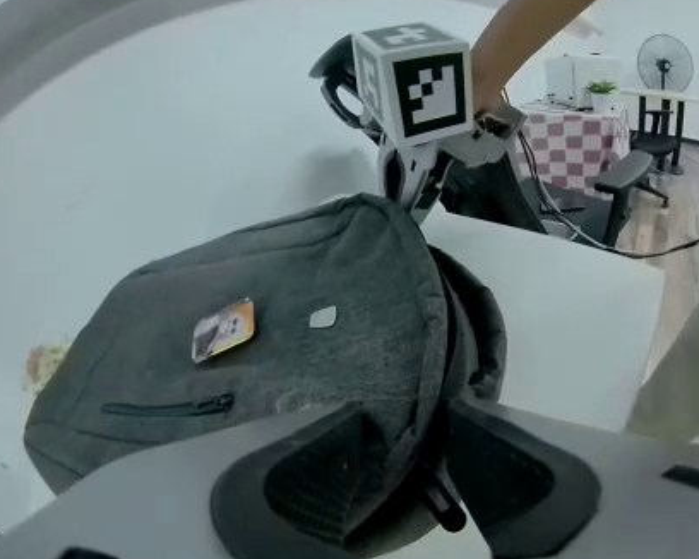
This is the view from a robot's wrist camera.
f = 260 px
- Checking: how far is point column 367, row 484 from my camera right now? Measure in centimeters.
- 9.0 cm
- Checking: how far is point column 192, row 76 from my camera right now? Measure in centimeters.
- 49.7 cm
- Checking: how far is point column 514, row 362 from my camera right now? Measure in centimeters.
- 14.5 cm
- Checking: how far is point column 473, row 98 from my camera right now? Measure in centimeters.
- 17.4 cm
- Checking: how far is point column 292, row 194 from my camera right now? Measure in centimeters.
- 73.1 cm
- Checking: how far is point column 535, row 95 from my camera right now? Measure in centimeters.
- 106.0 cm
